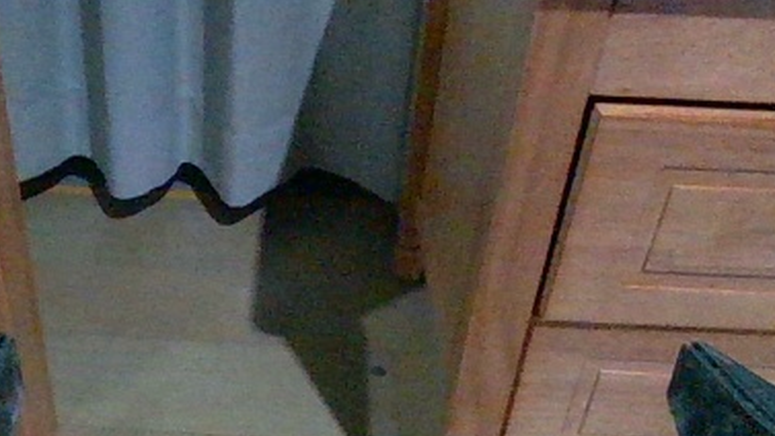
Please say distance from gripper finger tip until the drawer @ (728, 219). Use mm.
approx. 425 mm
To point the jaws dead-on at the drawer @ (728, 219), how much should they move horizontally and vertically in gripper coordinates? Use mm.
right: 245 mm and down: 165 mm
